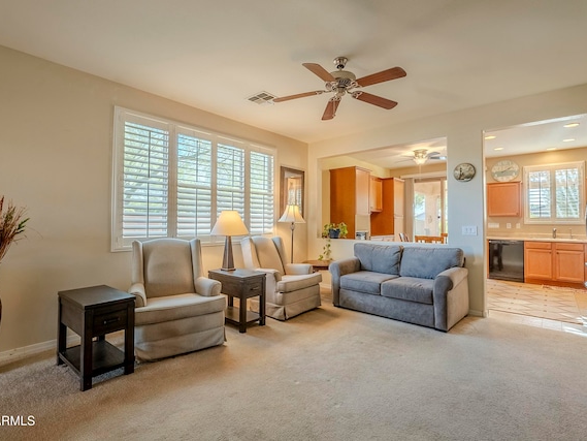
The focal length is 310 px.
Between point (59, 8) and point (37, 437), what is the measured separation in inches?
115

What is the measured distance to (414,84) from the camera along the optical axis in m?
3.52

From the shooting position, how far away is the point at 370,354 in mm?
2930

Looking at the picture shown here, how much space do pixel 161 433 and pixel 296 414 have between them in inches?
32.6

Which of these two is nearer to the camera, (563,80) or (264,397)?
(264,397)

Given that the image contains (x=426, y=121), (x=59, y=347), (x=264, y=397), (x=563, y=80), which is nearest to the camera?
(x=264, y=397)

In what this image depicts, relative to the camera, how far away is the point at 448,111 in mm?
4363

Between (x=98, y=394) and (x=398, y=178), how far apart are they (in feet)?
25.2

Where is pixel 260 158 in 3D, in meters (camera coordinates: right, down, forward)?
(-0.55, -1.04, 5.14)

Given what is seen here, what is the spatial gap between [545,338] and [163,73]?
5035mm

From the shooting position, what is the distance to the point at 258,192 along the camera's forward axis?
5.09 metres

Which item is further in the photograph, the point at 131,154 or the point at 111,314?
the point at 131,154

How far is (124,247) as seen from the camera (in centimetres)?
352

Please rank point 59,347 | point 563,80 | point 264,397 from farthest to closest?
point 563,80 → point 59,347 → point 264,397

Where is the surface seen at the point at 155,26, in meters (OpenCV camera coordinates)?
(-1.13, -1.59, 2.50)

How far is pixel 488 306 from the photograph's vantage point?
184 inches

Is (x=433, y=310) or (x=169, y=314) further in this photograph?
(x=433, y=310)

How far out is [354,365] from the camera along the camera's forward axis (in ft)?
8.91

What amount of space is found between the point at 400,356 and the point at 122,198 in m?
3.40

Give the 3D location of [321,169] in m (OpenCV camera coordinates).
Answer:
(0.56, -1.02, 6.20)

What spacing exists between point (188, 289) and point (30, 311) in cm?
144

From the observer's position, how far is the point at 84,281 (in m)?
3.23

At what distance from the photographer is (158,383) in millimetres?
2383
